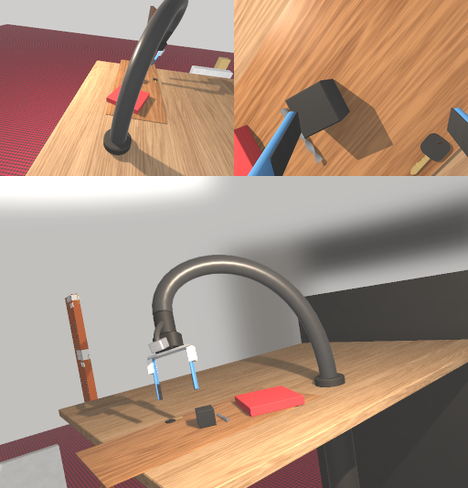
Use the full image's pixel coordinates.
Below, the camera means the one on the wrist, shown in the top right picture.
pixel [307, 89] camera range - 6.6 inches
the cube at pixel [318, 107] depth - 6.5 inches
further back: the key at pixel [432, 151] or pixel [240, 76] - pixel [240, 76]
camera depth of pixel [406, 51] - 7.3 inches
farther one between pixel [250, 113] and pixel [435, 24] - pixel [250, 113]
measured depth of pixel [349, 116] - 8.0 inches
